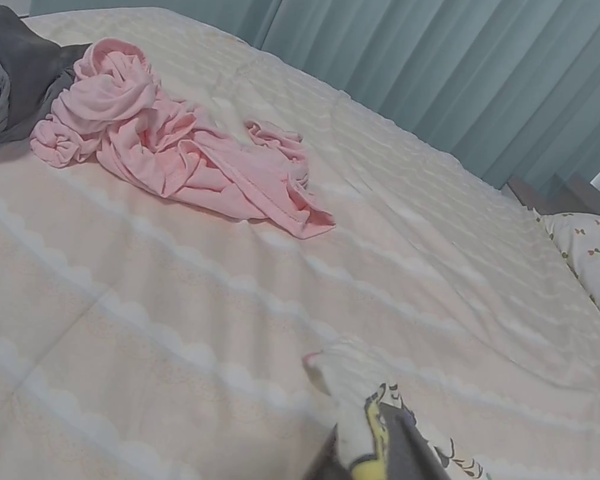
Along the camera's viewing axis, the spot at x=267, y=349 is 23.1 cm out.
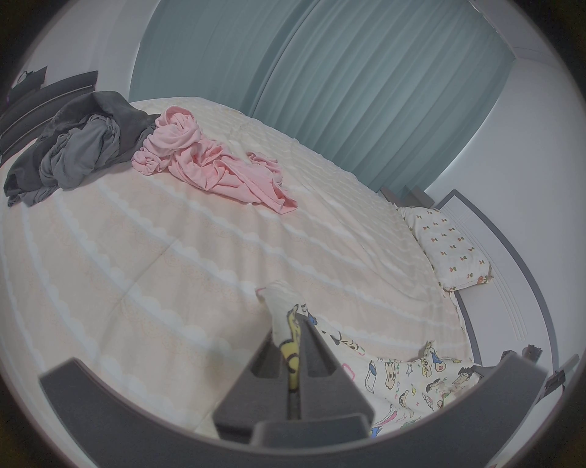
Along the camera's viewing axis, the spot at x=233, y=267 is 19.5 cm out.
